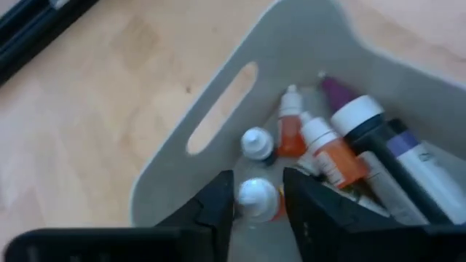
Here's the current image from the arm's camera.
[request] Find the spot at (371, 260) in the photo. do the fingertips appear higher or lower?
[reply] higher
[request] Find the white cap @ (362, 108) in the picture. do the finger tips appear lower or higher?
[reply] lower
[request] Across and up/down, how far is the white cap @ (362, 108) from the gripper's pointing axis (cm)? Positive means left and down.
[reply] [-6.0, -2.5]
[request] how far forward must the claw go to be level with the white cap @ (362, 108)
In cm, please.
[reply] 2.9
